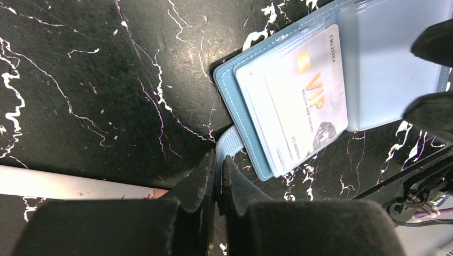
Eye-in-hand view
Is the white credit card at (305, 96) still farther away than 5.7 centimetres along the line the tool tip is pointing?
no
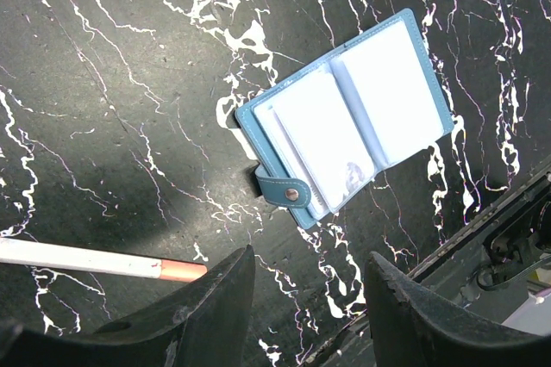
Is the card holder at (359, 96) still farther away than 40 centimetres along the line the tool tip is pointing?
no
